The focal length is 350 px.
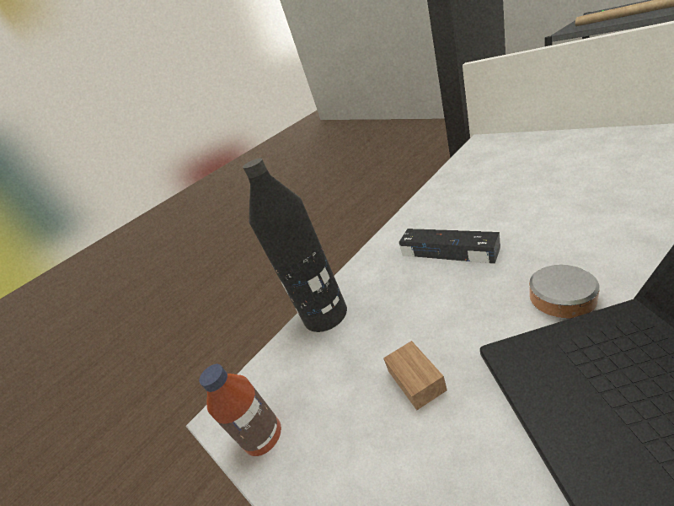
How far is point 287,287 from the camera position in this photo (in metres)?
0.58

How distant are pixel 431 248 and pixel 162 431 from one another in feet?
4.99

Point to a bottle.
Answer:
(240,411)

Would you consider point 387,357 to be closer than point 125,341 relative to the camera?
Yes

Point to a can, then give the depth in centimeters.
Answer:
[564, 291], 48.5 centimeters

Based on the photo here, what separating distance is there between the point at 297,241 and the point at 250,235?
7.986 feet

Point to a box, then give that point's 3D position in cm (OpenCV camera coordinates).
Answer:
(452, 244), at (21.4, -1.5, 64.2)

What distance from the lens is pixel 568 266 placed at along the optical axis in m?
0.52

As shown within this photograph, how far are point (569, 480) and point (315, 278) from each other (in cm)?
39.0

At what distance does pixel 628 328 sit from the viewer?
43.7 cm

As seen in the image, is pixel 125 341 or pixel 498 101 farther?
pixel 125 341

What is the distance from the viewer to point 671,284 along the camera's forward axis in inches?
16.74

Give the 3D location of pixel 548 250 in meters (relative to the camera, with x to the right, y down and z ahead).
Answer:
(0.370, -0.004, 0.604)

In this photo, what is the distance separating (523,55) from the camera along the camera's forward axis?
2.948ft

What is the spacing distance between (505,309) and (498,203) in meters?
0.32

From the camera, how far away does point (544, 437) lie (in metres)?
0.37

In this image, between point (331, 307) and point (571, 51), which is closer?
point (331, 307)

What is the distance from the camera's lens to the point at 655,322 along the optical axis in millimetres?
433

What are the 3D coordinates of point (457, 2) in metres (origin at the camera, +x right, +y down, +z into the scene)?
(0.415, -0.861, 1.187)

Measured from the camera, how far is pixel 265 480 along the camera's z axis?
1.453 ft
